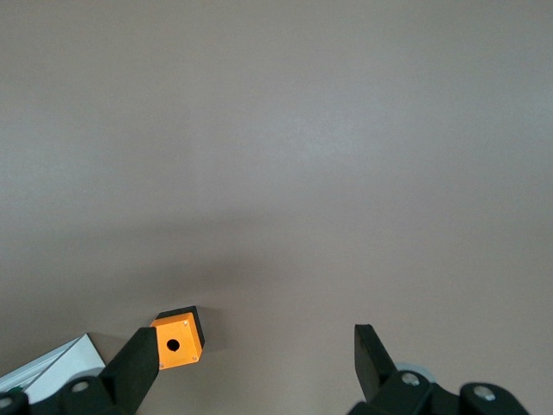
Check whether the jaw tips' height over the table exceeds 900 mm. No
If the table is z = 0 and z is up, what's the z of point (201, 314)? It's 0 mm up.
